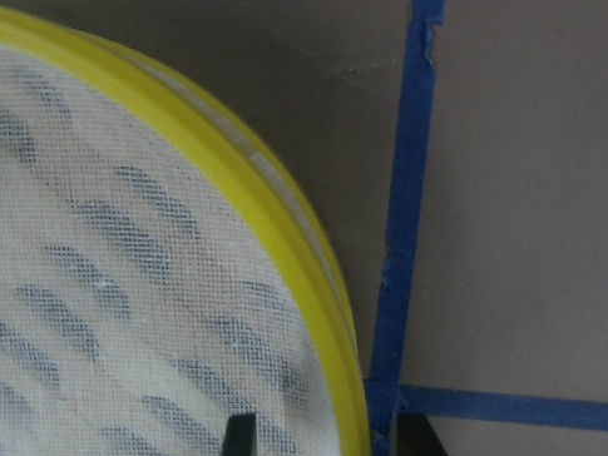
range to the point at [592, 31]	17.2 cm.
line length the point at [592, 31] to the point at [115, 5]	14.0 cm.
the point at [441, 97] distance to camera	17.6 cm.
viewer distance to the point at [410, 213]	18.3 cm.
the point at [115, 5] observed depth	17.3 cm.
